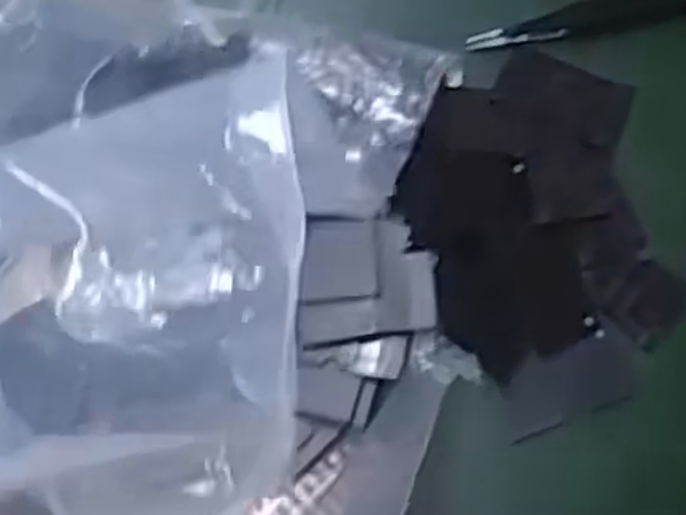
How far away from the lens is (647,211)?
37.1 centimetres

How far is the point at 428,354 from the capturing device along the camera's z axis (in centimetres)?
33.7

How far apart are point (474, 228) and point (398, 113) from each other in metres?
0.052

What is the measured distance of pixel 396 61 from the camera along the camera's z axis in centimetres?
36.3

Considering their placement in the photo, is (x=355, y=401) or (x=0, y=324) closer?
(x=0, y=324)

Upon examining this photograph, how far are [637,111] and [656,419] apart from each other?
11.4 centimetres

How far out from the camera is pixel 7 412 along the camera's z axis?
18.7 cm

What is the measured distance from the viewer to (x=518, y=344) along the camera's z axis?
362mm

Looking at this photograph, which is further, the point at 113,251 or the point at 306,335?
the point at 306,335

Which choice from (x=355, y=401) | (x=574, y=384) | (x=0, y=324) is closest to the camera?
(x=0, y=324)

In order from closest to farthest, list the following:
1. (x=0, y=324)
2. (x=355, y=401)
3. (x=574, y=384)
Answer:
(x=0, y=324) → (x=355, y=401) → (x=574, y=384)

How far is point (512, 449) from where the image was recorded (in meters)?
0.364

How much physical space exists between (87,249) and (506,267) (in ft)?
0.682

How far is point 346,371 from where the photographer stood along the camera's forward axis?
1.115 ft

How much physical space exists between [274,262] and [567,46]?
0.241 m

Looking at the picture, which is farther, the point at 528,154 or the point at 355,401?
the point at 528,154

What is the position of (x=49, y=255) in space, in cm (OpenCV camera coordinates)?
(-5.6, 0.0, 18.6)

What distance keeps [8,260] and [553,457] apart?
9.28 inches

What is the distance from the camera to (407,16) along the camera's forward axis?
0.393m

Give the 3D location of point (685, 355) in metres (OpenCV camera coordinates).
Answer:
(0.126, 0.036, 0.363)

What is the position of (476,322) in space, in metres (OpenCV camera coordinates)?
(0.049, 0.024, 0.360)

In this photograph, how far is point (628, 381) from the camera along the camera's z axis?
0.366 metres

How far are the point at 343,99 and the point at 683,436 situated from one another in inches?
6.77
